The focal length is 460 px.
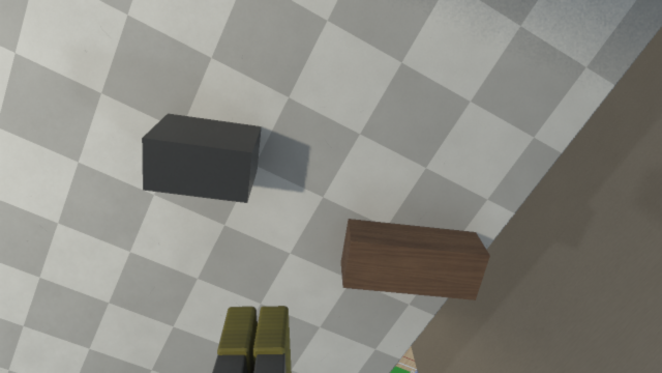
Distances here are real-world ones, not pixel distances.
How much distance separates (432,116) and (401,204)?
71mm

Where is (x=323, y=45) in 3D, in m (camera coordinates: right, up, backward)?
(-0.005, 0.091, -0.299)

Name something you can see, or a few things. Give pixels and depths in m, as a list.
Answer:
- block [201, 158]: 0.274 m

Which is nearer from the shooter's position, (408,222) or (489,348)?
(408,222)

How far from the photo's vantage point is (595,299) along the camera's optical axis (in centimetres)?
59.9

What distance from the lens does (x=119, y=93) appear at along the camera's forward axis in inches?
12.13

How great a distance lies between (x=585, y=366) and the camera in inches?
22.45

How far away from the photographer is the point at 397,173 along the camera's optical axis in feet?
1.110

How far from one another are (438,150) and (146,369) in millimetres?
317

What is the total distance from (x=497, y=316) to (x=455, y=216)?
47.9 cm

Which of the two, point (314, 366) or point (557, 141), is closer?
point (557, 141)

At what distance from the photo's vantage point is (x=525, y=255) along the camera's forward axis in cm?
75.7

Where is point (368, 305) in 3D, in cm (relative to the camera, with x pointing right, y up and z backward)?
(3.2, -10.0, -38.8)

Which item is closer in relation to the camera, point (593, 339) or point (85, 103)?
point (85, 103)

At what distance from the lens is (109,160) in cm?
32.8

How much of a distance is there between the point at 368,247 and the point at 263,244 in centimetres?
8.7

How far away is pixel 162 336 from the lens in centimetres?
39.6

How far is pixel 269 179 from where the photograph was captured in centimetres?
33.7
